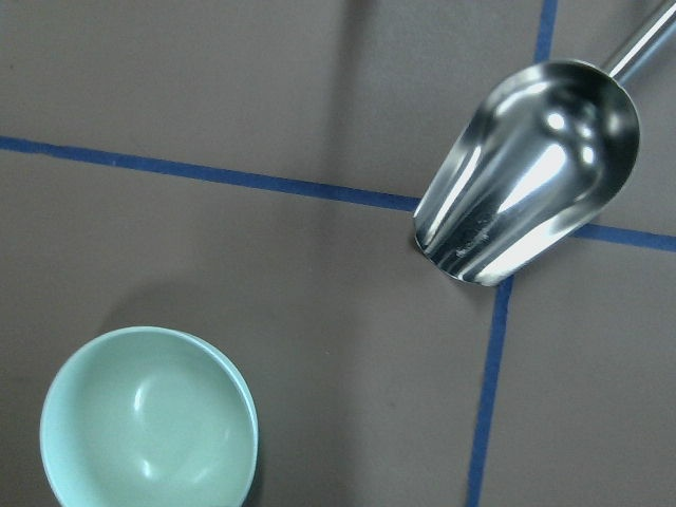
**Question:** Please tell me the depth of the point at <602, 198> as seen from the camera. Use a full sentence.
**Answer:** The z-distance from the camera to the point at <602, 198> is 29.5 centimeters.

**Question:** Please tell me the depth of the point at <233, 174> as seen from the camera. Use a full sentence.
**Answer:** The z-distance from the camera to the point at <233, 174> is 34.7 centimeters.

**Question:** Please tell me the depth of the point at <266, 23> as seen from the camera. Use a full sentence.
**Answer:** The z-distance from the camera to the point at <266, 23> is 34.7 centimeters.

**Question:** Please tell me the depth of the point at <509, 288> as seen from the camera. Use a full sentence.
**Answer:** The z-distance from the camera to the point at <509, 288> is 33.1 centimeters.

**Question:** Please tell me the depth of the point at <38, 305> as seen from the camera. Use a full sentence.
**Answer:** The z-distance from the camera to the point at <38, 305> is 35.9 centimeters.

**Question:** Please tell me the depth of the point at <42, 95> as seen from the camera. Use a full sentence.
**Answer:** The z-distance from the camera to the point at <42, 95> is 35.9 centimeters.

